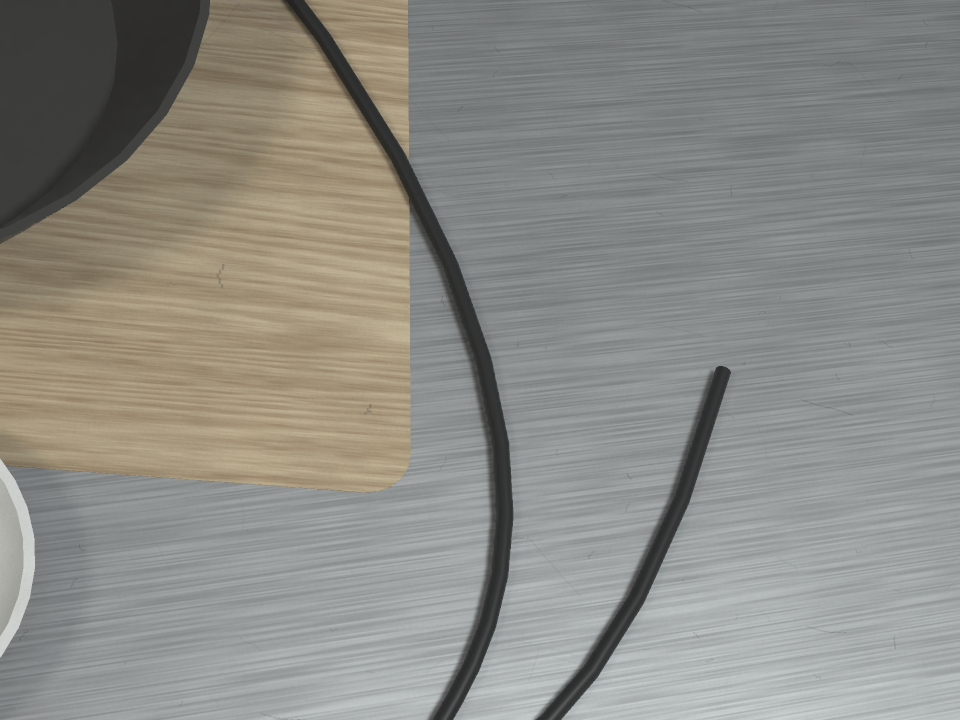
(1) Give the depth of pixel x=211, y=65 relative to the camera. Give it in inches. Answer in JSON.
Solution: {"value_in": 26.5}
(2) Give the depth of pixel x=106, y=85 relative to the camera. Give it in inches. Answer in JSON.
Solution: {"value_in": 25.8}
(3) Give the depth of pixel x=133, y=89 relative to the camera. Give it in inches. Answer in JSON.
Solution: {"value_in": 25.1}
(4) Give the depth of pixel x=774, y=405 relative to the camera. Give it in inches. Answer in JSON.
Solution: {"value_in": 25.6}
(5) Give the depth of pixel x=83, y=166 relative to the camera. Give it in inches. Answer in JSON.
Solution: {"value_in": 24.4}
